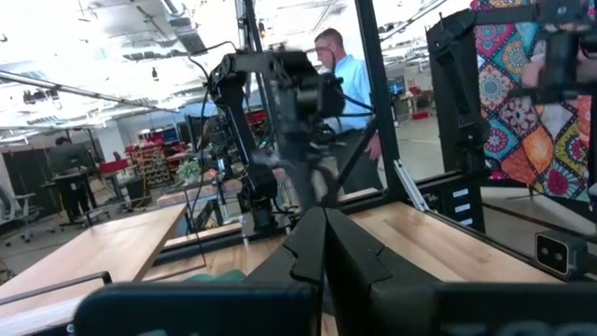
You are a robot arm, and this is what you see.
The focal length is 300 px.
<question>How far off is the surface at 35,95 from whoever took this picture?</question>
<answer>I'd say 425 cm.</answer>
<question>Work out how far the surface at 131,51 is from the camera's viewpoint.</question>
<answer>422 cm.</answer>
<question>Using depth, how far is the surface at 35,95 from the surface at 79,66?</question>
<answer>I'd say 76 cm.</answer>
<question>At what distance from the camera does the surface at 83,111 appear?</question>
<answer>I'd say 437 cm.</answer>
